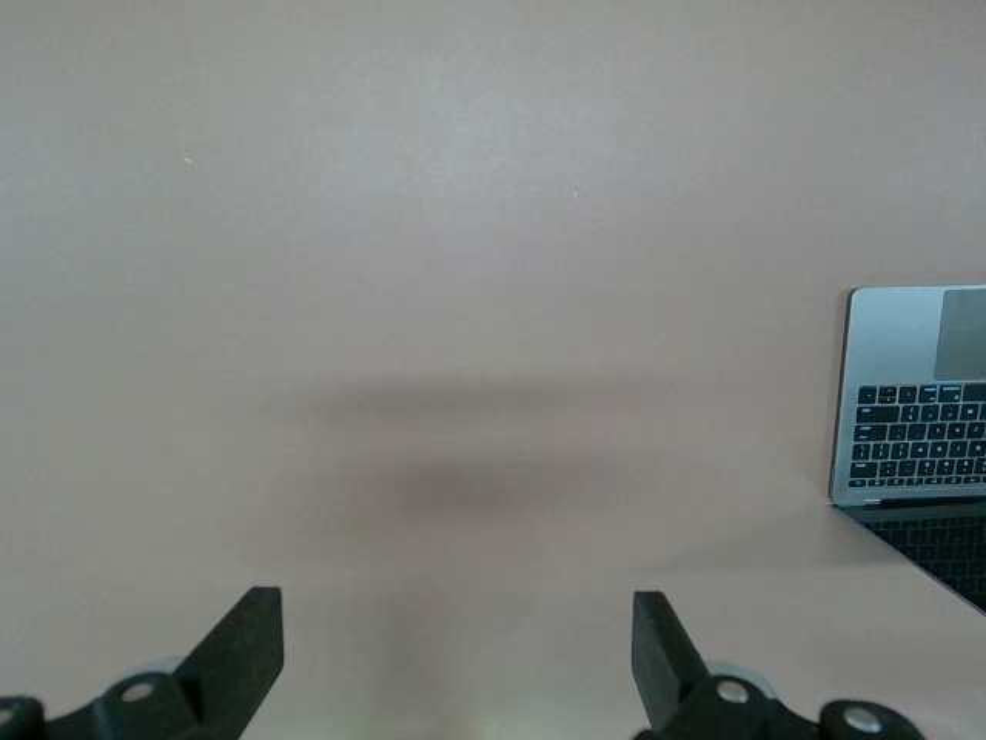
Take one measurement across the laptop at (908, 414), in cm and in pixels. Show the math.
Real size ~ 23.6 cm
Endpoints: (908, 287), (908, 557)
Apparent size = 557 - 287 = 270 px
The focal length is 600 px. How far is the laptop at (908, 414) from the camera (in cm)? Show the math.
Distance = focal length * real size / apparent size = 600 * 23.6 / 270 = 52.4 cm
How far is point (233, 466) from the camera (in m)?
0.55
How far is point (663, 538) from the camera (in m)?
0.58
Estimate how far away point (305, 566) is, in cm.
57.7
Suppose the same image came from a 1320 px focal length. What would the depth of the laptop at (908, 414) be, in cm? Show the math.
Distance = focal length * real size / apparent size = 1320 * 23.6 / 270 = 115.4 cm
